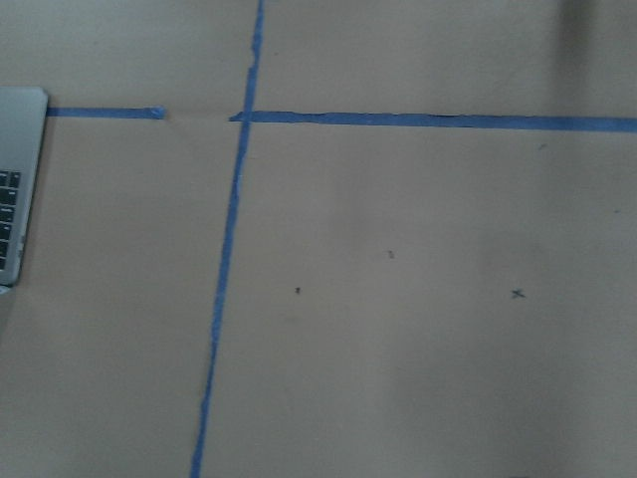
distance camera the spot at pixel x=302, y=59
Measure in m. 0.399 metres
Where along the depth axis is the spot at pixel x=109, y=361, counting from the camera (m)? 0.434 metres
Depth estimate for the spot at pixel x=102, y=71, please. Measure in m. 0.475 metres
